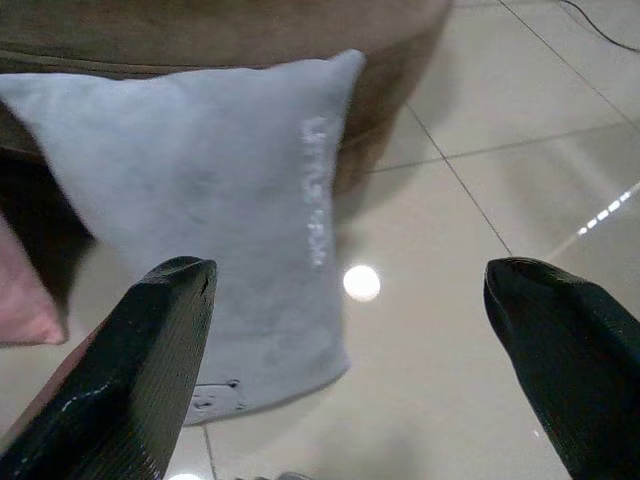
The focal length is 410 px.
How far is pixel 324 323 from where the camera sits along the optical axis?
0.455m

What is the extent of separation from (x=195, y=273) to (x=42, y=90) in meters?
0.295

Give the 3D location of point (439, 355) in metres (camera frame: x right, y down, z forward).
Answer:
(0.179, 0.174, 0.595)

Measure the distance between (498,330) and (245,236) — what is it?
0.272m

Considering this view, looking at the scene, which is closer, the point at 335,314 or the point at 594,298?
the point at 594,298

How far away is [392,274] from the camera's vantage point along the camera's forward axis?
66.7 centimetres

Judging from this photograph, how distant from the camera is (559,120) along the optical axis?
0.943 m

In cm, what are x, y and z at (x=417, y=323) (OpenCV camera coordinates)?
(15.2, 13.2, 61.8)

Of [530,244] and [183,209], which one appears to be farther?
[530,244]

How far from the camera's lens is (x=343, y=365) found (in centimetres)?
54.5

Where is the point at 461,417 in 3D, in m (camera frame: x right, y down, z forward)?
(0.196, 0.246, 0.550)

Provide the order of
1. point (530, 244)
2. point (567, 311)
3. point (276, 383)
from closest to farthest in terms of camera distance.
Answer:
1. point (567, 311)
2. point (276, 383)
3. point (530, 244)

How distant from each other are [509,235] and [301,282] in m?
0.511

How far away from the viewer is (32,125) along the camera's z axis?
30.0 centimetres

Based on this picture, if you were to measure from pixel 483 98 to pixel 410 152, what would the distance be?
28.2 cm

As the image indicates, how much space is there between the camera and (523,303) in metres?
0.084

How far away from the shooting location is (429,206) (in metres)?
0.764

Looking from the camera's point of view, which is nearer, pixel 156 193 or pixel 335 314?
pixel 156 193

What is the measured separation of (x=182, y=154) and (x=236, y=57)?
10.8 cm

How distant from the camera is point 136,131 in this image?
0.296 metres

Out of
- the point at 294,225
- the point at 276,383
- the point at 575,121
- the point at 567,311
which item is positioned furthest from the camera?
the point at 575,121

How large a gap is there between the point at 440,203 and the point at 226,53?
53.7cm

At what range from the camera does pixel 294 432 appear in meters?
0.514
